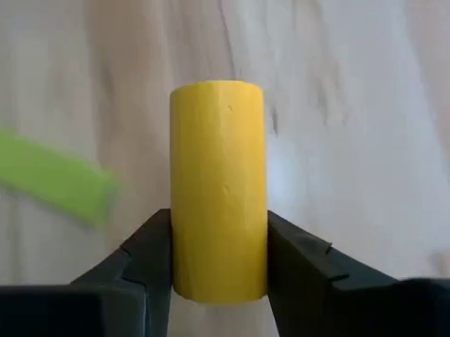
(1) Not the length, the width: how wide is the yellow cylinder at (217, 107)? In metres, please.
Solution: 0.027 metres
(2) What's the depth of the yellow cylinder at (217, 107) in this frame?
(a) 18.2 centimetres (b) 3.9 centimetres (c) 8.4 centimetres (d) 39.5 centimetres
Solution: c
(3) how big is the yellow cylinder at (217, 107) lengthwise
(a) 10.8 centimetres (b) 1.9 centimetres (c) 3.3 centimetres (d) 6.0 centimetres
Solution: d
